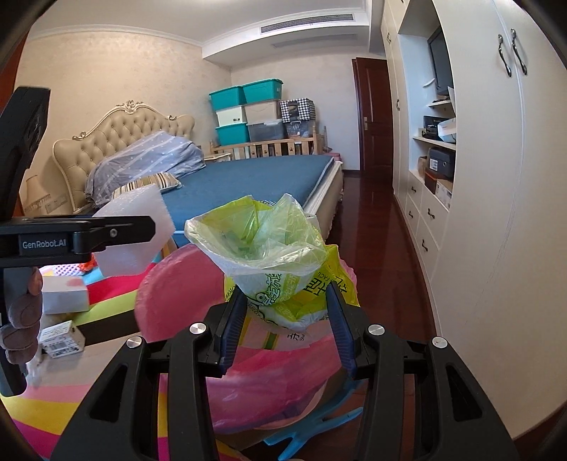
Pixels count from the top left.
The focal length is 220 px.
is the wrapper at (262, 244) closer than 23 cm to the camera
yes
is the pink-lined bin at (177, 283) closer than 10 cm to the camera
no
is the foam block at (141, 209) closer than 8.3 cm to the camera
no
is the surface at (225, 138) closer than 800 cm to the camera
yes
